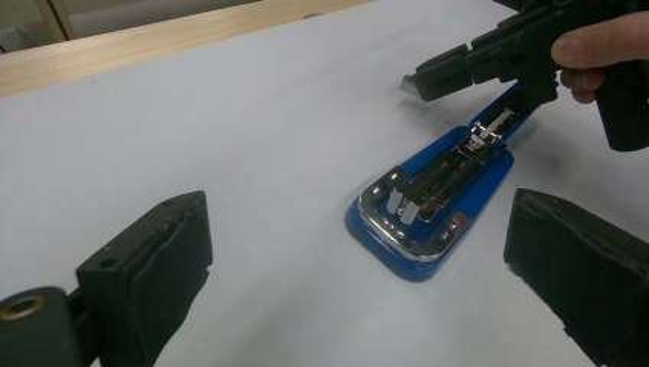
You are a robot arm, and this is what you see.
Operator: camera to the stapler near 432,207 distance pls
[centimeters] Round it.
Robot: roughly 17 centimeters
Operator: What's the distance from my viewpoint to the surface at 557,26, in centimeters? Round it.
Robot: roughly 19 centimeters
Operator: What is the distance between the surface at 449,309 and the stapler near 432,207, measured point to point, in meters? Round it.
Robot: roughly 0.05 meters
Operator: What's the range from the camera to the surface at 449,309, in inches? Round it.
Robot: roughly 7 inches
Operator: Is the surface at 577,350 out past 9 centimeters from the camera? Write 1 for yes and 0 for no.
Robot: 1
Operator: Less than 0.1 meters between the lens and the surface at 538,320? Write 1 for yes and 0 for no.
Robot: 0
